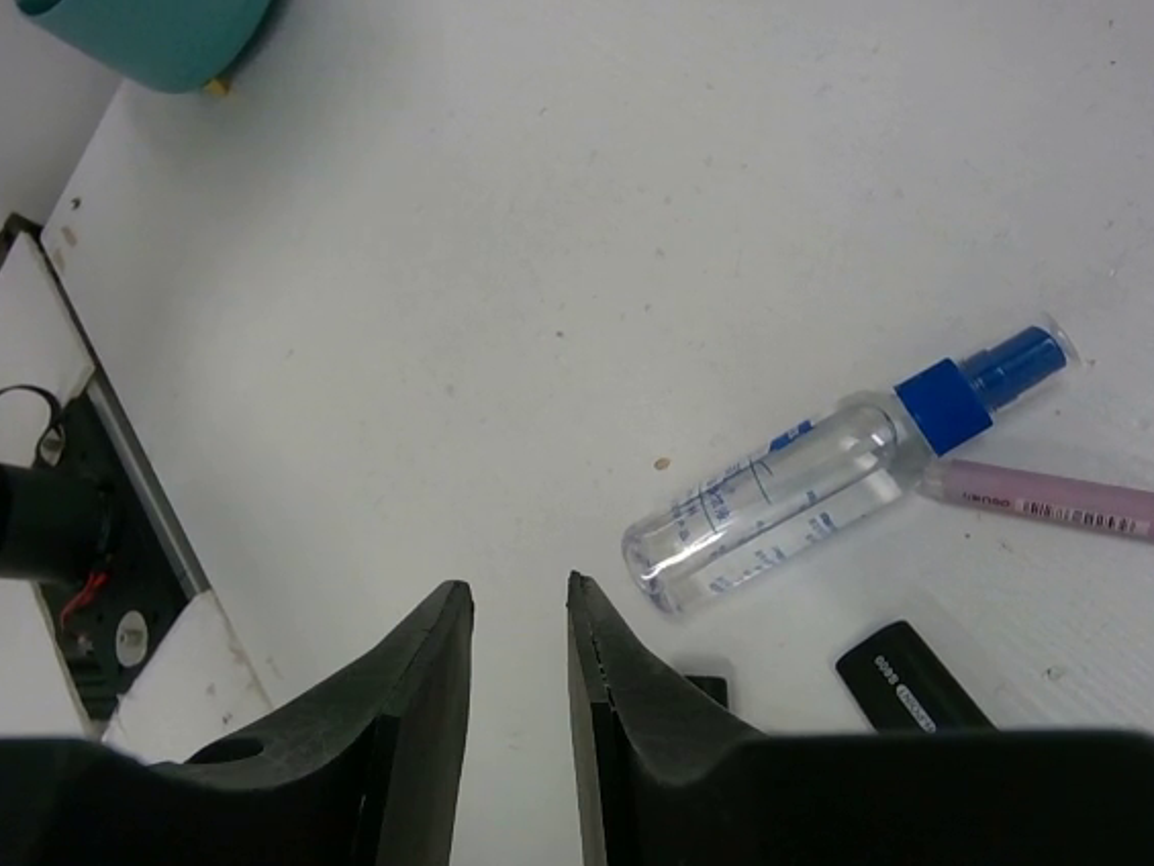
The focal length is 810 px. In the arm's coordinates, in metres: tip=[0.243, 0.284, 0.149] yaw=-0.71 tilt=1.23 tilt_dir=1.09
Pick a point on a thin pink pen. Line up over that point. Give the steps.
Thin pink pen: at (1081, 505)
Spot straight below the gripper: (753, 645)
Gap right in the picture ≈ 0.091 m
Gap up in the picture ≈ 0.028 m
Picture right, in the arm's axes = (cos(yaw), sin(yaw)) = (cos(-0.71), sin(-0.71)) = (0.758, -0.652)
Picture up, in the arm's axes = (-sin(yaw), cos(yaw)) = (0.652, 0.758)
Move = gap right · picture right + gap up · picture up = 0.091 · (0.758, -0.652) + 0.028 · (0.652, 0.758) = (0.087, -0.038) m
Target = tip + move = (0.243, 0.284) + (0.087, -0.038) = (0.330, 0.246) m
Length of the move = √(0.087² + (-0.038)²) = 0.095 m
Lined up to begin with (within 0.02 m)? 0.095 ≥ 0.02, so no
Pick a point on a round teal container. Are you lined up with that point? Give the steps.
Round teal container: at (168, 41)
Spot straight below the gripper: (753, 645)
Gap right in the picture ≈ -0.273 m
Gap up in the picture ≈ 0.334 m
Picture right, in the arm's axes = (cos(yaw), sin(yaw)) = (cos(-0.71), sin(-0.71)) = (0.758, -0.652)
Picture up, in the arm's axes = (-sin(yaw), cos(yaw)) = (0.652, 0.758)
Move = gap right · picture right + gap up · picture up = -0.273 · (0.758, -0.652) + 0.334 · (0.652, 0.758) = (0.011, 0.431) m
Target = tip + move = (0.243, 0.284) + (0.011, 0.431) = (0.254, 0.715) m
Length of the move = √(0.011² + 0.431²) = 0.431 m
Lined up (within 0.02 m)? 0.431 ≥ 0.02, so no
